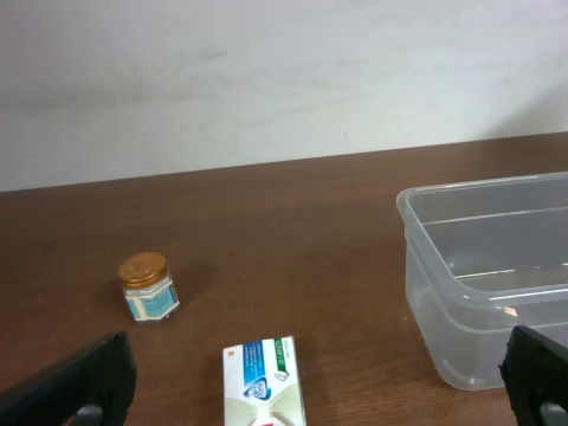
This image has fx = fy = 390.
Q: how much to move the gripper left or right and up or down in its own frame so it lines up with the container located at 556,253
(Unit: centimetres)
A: The gripper should go 21.2 centimetres right and 11.3 centimetres down.
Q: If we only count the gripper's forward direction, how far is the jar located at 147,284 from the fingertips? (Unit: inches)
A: Close to 7.4 inches.
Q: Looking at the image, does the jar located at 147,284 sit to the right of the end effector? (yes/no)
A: No
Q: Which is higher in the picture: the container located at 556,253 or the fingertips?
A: In the picture, the container located at 556,253 appears higher than the fingertips.
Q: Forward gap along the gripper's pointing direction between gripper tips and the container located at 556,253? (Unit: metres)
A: Approximately 0.225 metres.
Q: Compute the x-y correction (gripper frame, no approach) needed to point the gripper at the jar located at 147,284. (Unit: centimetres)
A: In the end effector's frame, pointing the fingers straight at the jar located at 147,284 calls for a shift of 14.6 centimetres left and 12.0 centimetres down.
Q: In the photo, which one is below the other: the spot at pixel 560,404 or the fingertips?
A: In the photo, the spot at pixel 560,404 is below the fingertips.
